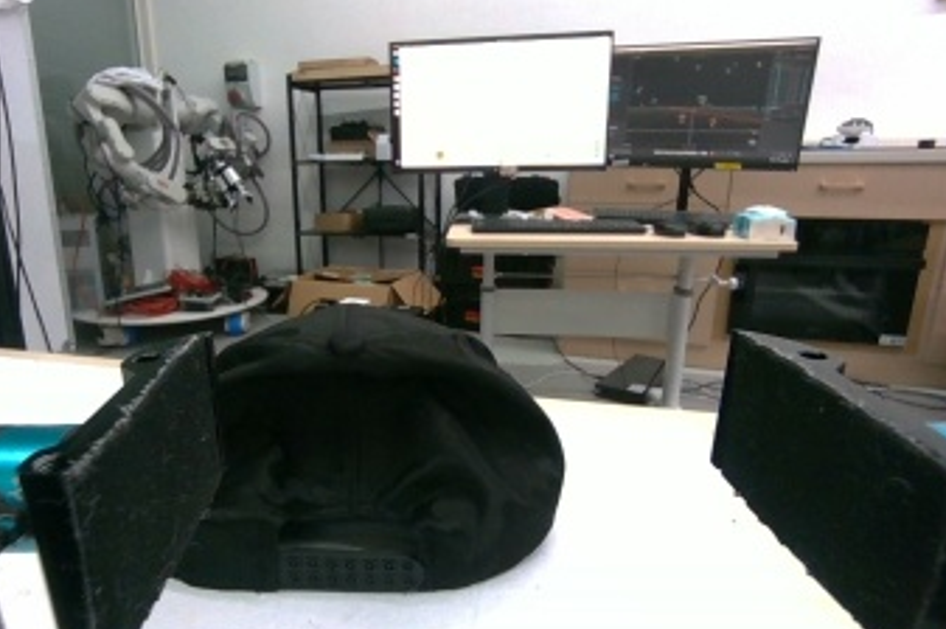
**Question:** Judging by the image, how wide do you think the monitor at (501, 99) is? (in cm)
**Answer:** Just about 35.8 cm.

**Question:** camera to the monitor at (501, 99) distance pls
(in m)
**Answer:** The depth is 1.733 m.

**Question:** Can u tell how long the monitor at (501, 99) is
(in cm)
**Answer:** It comes to about 61.0 cm.

